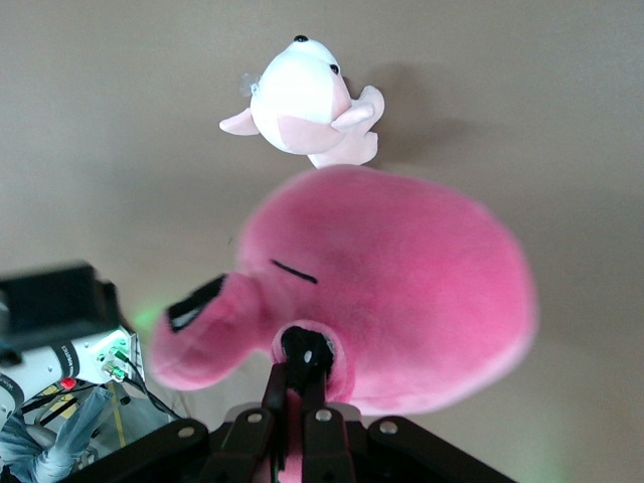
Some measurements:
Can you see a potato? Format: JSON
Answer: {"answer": false}
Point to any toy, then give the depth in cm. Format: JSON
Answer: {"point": [403, 272], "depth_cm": 18.4}
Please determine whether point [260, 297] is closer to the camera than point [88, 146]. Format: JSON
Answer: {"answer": true}
